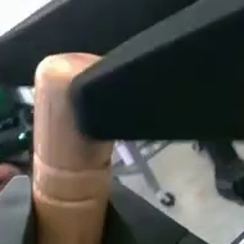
Could you check which is nearer to the camera, point column 225, row 203 or point column 132, row 199?
point column 132, row 199
Could you check which is nearer to the camera, point column 158, row 136 or point column 223, row 184?
point column 158, row 136
Could you check which is nearer to the camera, point column 138, row 43 or point column 179, row 167?
point column 138, row 43
